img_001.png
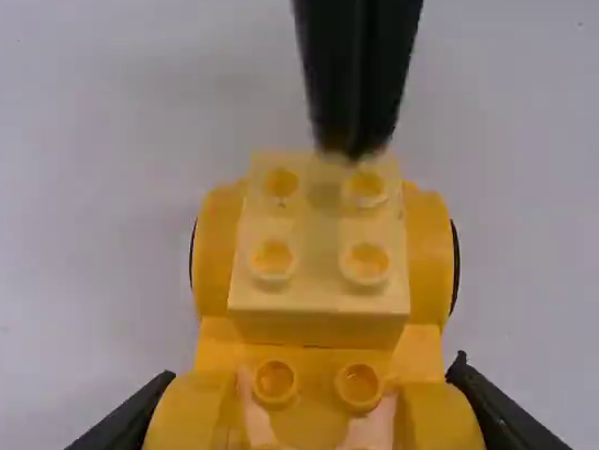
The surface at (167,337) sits 11.1 cm from the camera.
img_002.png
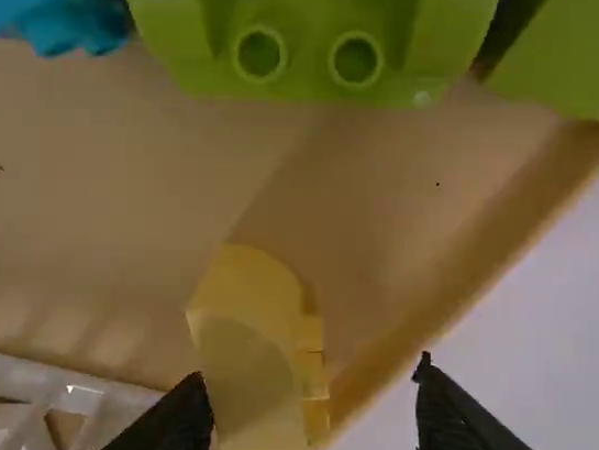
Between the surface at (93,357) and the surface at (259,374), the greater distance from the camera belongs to the surface at (93,357).
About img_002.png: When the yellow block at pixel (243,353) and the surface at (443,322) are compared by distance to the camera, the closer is the yellow block at pixel (243,353).
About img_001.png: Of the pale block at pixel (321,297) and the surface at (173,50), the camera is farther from the surface at (173,50).
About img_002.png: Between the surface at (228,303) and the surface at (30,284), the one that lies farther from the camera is the surface at (30,284).
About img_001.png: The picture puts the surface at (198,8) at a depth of 20.2 cm.
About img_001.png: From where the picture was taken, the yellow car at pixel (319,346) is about 8.4 cm away.
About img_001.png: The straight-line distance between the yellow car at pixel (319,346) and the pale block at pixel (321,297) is 1.5 cm.
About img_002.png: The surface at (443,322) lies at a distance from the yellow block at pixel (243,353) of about 5.2 cm.
